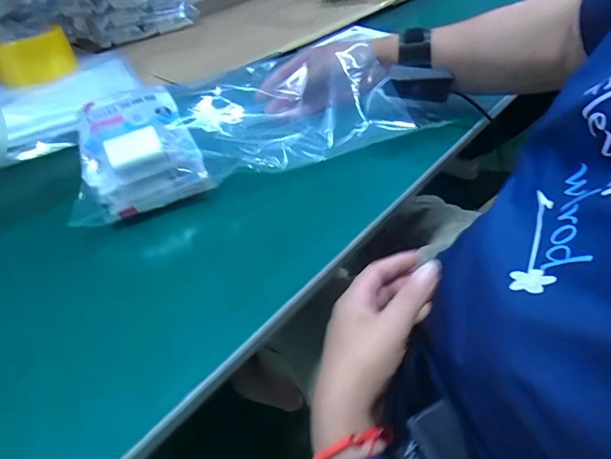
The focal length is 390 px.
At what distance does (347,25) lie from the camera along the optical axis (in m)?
0.699

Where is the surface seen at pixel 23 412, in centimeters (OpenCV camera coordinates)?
(-29.7, 19.2, 41.0)

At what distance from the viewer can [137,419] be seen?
1.487 feet

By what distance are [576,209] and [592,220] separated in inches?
0.65

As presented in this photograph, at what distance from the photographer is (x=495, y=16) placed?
0.407 meters

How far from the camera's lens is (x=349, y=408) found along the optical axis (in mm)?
231

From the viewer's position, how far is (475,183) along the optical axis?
0.814 m

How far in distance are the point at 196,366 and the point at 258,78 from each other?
353 millimetres

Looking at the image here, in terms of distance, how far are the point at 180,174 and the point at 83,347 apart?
0.712 feet

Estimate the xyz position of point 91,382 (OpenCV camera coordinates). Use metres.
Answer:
(-0.236, 0.169, 0.429)

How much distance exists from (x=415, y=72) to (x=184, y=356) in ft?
1.374

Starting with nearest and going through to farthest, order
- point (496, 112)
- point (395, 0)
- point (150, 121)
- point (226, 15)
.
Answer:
point (150, 121)
point (496, 112)
point (395, 0)
point (226, 15)

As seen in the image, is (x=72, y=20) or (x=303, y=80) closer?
(x=303, y=80)

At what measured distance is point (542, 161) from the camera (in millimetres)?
263

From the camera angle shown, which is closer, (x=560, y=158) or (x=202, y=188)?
(x=560, y=158)

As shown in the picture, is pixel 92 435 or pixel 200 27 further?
pixel 200 27

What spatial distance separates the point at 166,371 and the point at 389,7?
73.6cm

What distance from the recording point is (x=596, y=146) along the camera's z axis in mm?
207

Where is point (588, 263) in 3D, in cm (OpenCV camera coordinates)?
(12.1, 1.4, 16.7)

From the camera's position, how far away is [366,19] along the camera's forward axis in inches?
28.40

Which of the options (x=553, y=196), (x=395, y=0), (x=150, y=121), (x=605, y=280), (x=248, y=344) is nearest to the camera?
(x=605, y=280)

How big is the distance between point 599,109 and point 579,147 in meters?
0.024

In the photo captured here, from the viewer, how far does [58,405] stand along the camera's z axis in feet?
1.381
